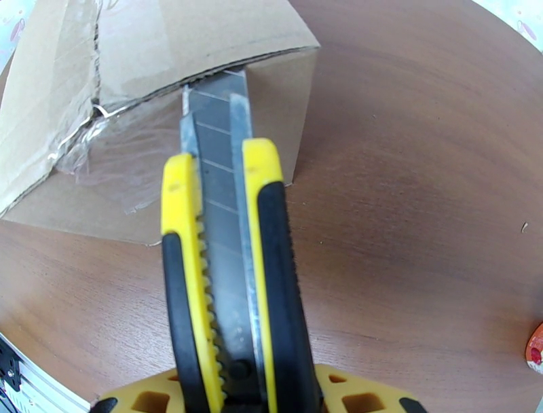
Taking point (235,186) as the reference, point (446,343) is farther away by 5 inches.
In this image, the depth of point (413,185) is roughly 9 inches.
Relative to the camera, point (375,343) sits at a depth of 8 inches.
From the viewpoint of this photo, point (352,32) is 9 inches away.
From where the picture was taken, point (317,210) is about 9 inches away.
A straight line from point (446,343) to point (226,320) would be 9 inches long.
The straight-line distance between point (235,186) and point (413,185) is 8 inches.
